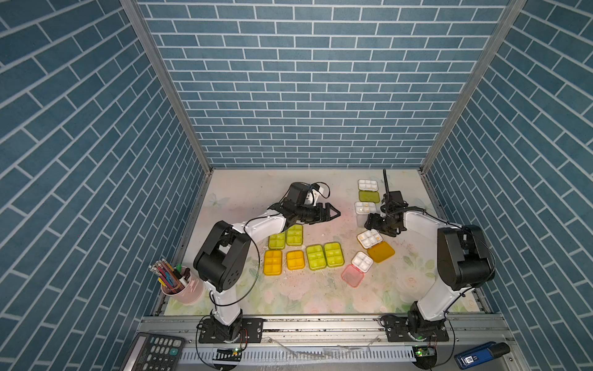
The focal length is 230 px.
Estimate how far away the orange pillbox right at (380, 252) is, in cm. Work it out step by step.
Endpoints: (371, 258), (389, 245)
True size ~ 9.5 cm
Size in pixels = sqrt((389 - 371)**2 + (258 - 245)**2) = 22 px
Distance from the camera = focal length * true size / size in pixels = 230 * 9.5 / 22 = 99.3 cm
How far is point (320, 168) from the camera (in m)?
1.266
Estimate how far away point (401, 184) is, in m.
1.184
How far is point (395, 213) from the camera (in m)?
0.734
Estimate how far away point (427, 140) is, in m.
1.132
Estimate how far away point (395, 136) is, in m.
1.118
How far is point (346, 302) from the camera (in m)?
0.819
